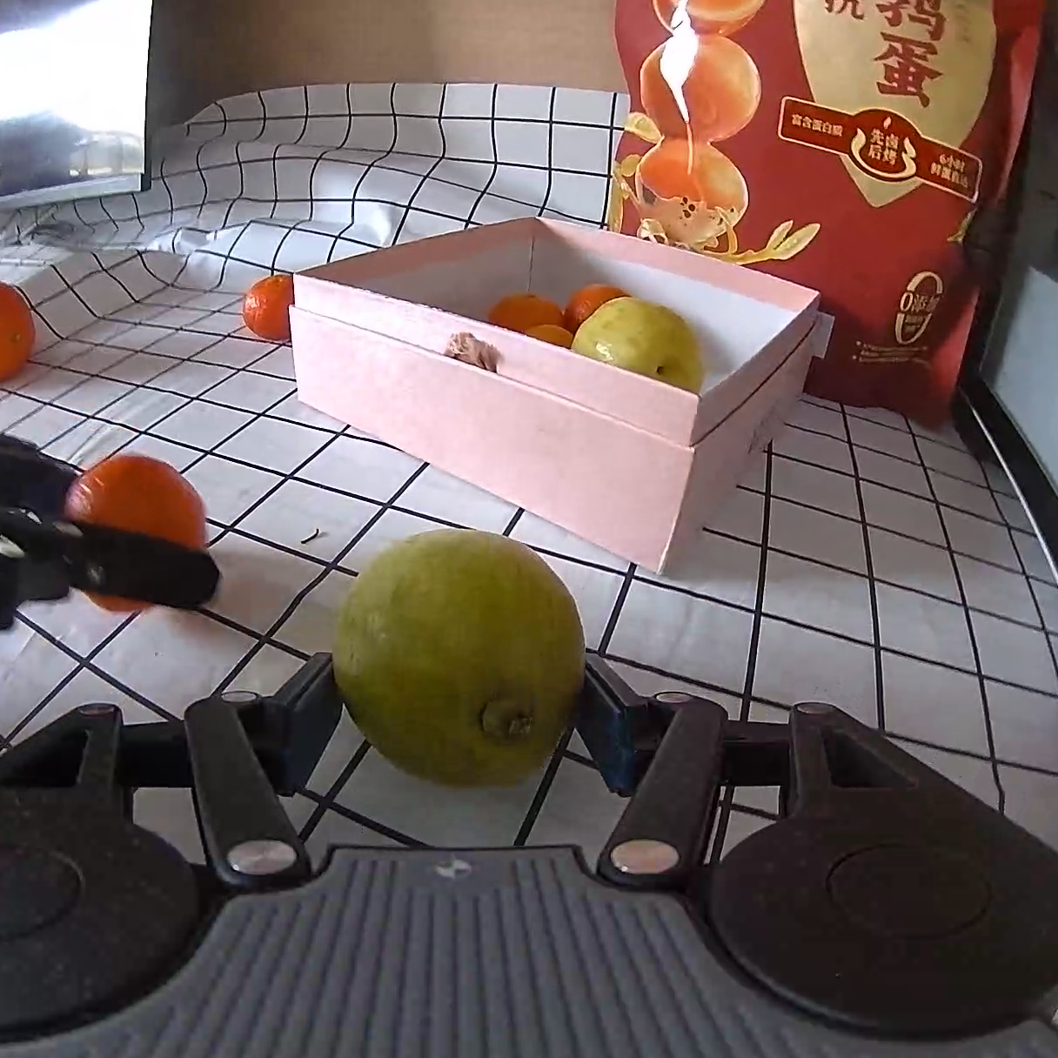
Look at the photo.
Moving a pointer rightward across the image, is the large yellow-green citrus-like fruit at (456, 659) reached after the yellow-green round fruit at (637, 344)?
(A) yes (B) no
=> (B) no
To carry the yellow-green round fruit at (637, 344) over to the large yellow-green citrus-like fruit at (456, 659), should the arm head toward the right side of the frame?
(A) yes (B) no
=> (B) no
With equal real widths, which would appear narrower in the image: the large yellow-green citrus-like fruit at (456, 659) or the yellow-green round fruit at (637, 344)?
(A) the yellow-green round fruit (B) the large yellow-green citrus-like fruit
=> (A) the yellow-green round fruit
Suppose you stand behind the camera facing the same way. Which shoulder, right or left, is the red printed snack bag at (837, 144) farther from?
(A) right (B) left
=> (B) left
